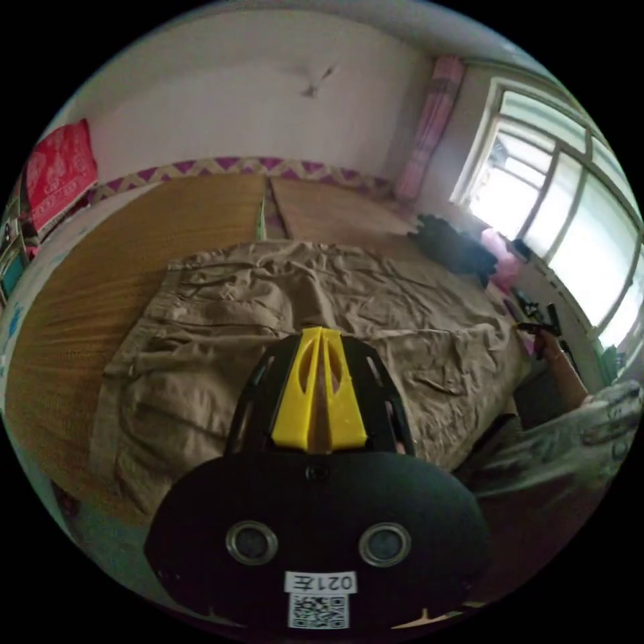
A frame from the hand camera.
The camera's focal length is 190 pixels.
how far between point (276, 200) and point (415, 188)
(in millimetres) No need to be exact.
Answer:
1939 millimeters
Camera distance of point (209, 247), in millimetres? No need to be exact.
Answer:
481 millimeters
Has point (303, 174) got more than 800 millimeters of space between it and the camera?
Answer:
Yes
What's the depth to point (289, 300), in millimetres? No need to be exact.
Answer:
424 millimeters
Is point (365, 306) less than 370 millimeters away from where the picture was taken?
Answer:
No
